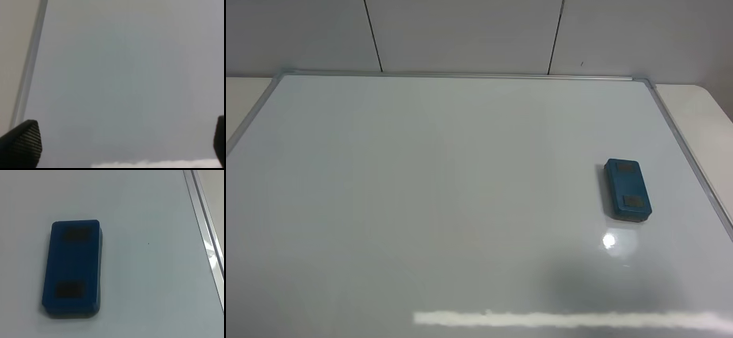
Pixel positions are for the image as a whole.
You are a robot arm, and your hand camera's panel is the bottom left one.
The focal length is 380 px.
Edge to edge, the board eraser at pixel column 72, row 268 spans 0.057 metres.
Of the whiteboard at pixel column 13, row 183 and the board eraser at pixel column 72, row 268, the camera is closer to the board eraser.
